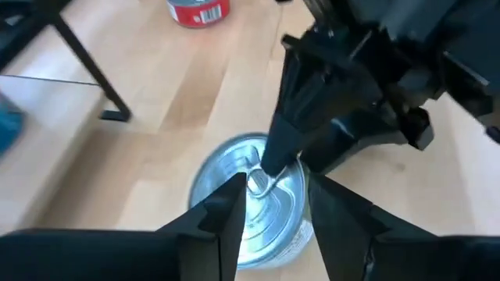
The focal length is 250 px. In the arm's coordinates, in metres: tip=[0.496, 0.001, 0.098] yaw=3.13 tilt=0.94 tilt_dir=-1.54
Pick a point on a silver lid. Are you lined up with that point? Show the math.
Silver lid: pixel (275, 211)
Going straight down, the gripper lands at: (274, 220)
Gap right in the picture ~ 0.001 m
Gap up in the picture ~ 0.005 m
Picture right, in the arm's axes = (cos(yaw), sin(yaw)) = (cos(3.13), sin(3.13)) = (-1.000, 0.012)
Picture up, in the arm's axes = (-sin(yaw), cos(yaw)) = (-0.012, -1.000)
Move = gap right * picture right + gap up * picture up = 0.001 * (-1.000, 0.012) + 0.005 * (-0.012, -1.000) = (-0.001, -0.005) m
New position = tip + move = (0.496, 0.001) + (-0.001, -0.005) = (0.495, -0.004) m
Distance to move = sqrt((-0.001)**2 + (-0.005)**2) = 0.005 m
Lined up (within 0.02 m)? 0.005 < 0.02, so yes
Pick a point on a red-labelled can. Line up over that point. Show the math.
Red-labelled can: pixel (195, 12)
Going straight down, the gripper lands at: (274, 220)
Gap right in the picture ~ -0.086 m
Gap up in the picture ~ 0.276 m
Picture right, in the arm's axes = (cos(yaw), sin(yaw)) = (cos(3.13), sin(3.13)) = (-1.000, 0.012)
Picture up, in the arm's axes = (-sin(yaw), cos(yaw)) = (-0.012, -1.000)
Move = gap right * picture right + gap up * picture up = -0.086 * (-1.000, 0.012) + 0.276 * (-0.012, -1.000) = (0.083, -0.277) m
New position = tip + move = (0.496, 0.001) + (0.083, -0.277) = (0.579, -0.276) m
Distance to move = sqrt(0.083**2 + (-0.277)**2) = 0.289 m
Lined up before the move (within 0.02 m)? 0.289 >= 0.02, so no
